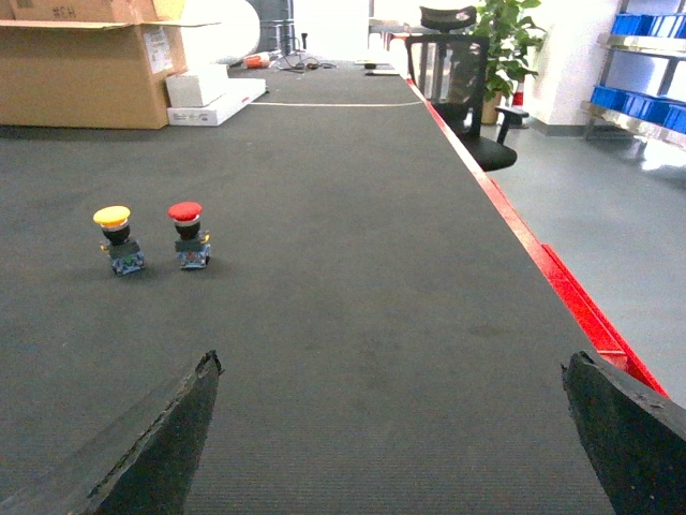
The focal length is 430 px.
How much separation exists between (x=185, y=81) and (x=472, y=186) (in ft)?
2.627

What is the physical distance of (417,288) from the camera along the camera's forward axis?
1.683 feet

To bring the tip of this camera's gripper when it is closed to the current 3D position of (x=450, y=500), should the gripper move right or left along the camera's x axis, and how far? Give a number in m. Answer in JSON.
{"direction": "right", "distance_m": 0.061}

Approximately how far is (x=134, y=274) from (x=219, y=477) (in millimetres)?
311

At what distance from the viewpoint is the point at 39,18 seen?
1037mm

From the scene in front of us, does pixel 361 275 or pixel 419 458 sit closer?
pixel 419 458

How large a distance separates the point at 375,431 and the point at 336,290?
7.79 inches

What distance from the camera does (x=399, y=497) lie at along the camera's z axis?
298 millimetres

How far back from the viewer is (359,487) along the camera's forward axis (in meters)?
0.304

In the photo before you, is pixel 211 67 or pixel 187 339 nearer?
pixel 187 339

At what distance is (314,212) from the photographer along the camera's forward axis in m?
0.699

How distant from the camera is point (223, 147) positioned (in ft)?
3.295

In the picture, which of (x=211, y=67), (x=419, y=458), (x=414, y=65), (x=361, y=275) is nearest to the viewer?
(x=419, y=458)

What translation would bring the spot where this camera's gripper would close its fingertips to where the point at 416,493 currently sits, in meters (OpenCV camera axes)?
(0.038, 0.136, 0.199)

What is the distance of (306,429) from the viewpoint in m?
0.341

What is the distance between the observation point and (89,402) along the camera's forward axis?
360 millimetres

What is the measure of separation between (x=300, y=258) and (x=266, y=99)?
1137mm

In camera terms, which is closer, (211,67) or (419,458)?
(419,458)

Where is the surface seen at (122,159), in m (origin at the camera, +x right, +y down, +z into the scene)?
(-0.488, -0.229, 0.925)

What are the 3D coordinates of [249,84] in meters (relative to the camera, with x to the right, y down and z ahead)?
(-0.353, -0.637, 1.509)

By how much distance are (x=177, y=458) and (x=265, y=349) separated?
1.122 ft

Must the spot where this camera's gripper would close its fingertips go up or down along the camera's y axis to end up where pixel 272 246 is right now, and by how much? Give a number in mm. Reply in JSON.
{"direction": "up", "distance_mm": 50}

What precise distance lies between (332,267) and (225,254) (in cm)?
14.5

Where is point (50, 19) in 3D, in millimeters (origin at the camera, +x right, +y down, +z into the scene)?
(-716, -590, 1035)

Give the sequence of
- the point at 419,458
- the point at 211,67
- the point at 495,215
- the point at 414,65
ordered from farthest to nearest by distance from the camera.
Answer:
1. the point at 414,65
2. the point at 211,67
3. the point at 495,215
4. the point at 419,458

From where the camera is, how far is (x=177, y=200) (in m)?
0.737

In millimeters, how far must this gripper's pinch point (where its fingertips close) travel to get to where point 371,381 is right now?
293
